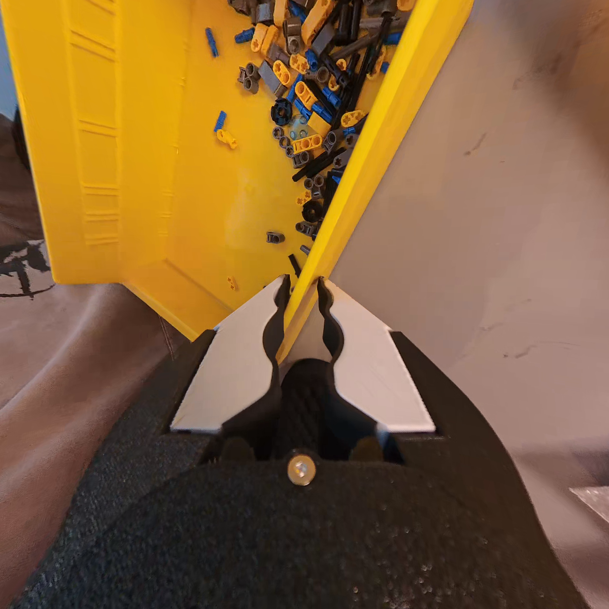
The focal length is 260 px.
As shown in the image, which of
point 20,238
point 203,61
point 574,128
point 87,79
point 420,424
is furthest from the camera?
point 20,238

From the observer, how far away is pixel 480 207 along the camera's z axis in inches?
5.93

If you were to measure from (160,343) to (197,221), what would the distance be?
0.16m

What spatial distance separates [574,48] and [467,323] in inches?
5.61

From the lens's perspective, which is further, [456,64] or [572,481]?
[572,481]

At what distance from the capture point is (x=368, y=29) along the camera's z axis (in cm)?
14.0

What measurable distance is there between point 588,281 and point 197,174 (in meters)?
0.29

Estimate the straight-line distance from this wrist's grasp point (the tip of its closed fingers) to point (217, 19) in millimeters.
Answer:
198

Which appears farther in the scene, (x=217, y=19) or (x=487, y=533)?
(x=217, y=19)

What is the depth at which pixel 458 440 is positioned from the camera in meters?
0.06

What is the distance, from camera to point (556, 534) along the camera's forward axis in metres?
0.20

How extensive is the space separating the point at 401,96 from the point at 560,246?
0.12 metres

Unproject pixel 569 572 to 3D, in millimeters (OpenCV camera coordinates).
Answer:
(214, 216, 206)

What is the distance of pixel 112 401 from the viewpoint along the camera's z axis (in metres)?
0.26

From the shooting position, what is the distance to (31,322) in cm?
26.0

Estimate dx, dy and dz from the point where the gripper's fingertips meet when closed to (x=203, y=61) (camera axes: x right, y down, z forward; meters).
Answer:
(-0.077, -0.171, 0.043)

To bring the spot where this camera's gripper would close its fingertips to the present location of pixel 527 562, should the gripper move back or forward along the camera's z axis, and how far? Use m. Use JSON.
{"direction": "back", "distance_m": 0.110}

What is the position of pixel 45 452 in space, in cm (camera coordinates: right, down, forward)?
(-21.7, 12.4, 21.4)

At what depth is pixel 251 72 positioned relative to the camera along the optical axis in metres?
0.18

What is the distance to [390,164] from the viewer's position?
16.4cm

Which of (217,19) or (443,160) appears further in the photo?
(217,19)

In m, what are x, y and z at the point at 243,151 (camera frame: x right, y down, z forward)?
(-0.049, -0.123, 0.206)

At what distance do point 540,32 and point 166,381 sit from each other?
8.44 inches

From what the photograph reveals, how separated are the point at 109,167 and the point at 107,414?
0.23 meters

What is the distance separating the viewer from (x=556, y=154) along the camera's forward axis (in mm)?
129

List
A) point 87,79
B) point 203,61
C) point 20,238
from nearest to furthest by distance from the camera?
point 87,79
point 203,61
point 20,238

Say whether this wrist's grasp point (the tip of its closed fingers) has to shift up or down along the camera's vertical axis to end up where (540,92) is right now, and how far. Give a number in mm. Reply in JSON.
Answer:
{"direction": "up", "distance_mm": 89}
